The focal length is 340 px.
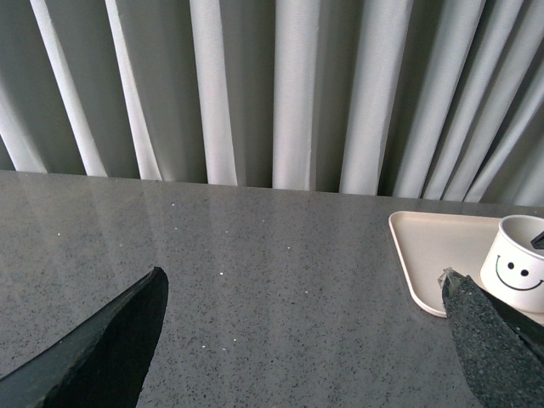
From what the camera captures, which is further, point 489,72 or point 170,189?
point 170,189

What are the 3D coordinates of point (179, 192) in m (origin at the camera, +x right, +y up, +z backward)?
(-0.175, 0.031, -0.651)

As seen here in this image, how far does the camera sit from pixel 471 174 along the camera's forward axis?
0.606 meters

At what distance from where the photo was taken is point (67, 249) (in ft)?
1.634

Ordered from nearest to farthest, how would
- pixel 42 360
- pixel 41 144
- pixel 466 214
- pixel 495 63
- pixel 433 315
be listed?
1. pixel 42 360
2. pixel 433 315
3. pixel 495 63
4. pixel 466 214
5. pixel 41 144

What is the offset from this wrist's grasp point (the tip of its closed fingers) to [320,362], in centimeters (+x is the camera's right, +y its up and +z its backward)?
(4.2, -13.8, -24.7)

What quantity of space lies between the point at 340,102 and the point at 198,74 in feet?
0.810

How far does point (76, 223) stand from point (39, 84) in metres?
0.292

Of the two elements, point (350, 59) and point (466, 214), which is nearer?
point (350, 59)

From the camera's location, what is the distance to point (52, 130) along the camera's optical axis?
686 millimetres

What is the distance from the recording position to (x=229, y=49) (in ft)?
1.710

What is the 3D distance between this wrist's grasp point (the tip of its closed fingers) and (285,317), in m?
0.314

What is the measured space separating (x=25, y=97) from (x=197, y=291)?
0.526 meters

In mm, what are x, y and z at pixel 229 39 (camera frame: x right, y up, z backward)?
(-63, 258, -515)

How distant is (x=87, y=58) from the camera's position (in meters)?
0.573

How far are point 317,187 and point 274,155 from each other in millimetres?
109

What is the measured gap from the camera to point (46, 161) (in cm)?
70.4

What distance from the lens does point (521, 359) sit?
7.0 cm

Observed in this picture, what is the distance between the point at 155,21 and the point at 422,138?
475 millimetres

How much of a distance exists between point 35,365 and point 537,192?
78.2cm

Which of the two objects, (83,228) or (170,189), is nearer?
(83,228)

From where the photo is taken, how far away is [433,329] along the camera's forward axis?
387 millimetres

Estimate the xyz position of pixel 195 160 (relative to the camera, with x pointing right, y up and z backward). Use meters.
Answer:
(-0.157, 0.099, -0.700)

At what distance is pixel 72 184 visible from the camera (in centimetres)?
67.0

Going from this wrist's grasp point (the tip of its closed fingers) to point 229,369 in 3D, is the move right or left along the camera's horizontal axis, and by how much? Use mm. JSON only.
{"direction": "left", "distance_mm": 50}

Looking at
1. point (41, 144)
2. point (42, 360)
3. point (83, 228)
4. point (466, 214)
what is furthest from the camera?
point (41, 144)

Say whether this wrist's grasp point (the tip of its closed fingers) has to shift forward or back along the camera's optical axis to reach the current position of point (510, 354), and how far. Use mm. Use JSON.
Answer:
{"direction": "back", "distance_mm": 29}
